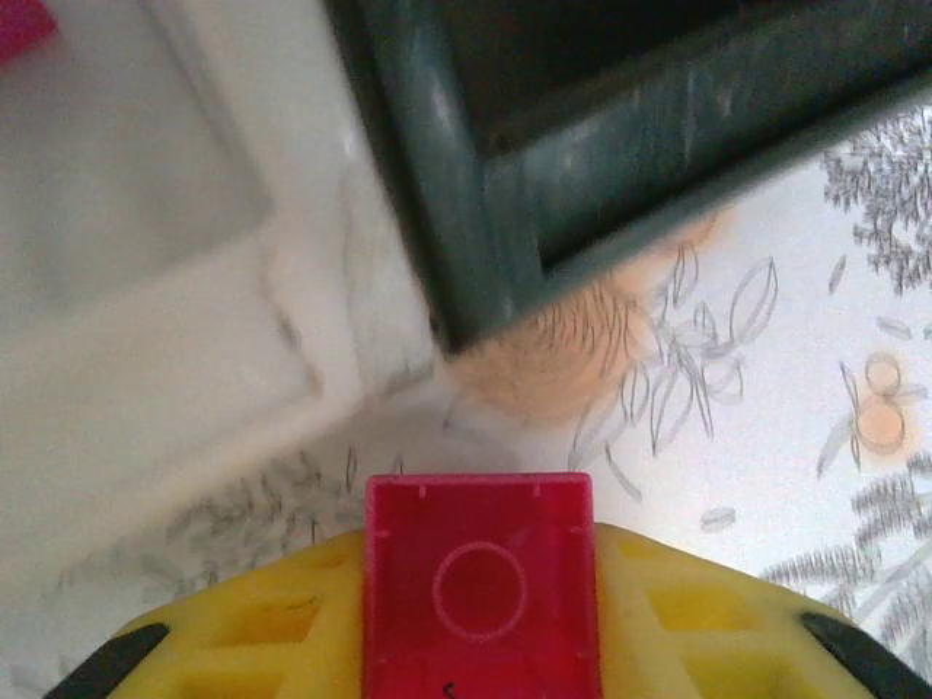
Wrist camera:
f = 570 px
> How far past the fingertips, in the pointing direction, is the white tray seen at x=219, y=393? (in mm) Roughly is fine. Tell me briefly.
17 millimetres or so.
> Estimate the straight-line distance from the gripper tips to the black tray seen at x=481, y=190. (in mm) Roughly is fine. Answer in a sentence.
The gap is 60 millimetres.
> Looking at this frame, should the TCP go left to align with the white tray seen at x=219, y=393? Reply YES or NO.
YES
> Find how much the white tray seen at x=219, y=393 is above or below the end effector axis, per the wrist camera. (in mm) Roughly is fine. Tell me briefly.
21 millimetres up.
